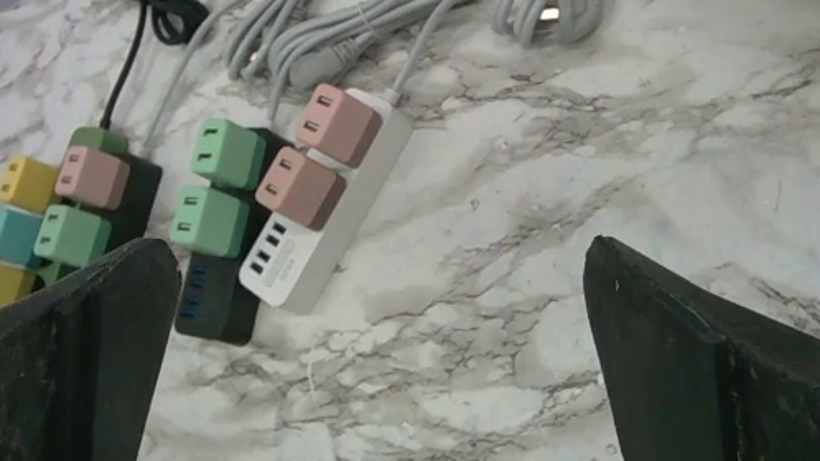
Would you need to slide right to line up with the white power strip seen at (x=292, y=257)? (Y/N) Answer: N
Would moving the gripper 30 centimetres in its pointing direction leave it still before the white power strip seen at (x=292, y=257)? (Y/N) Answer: N
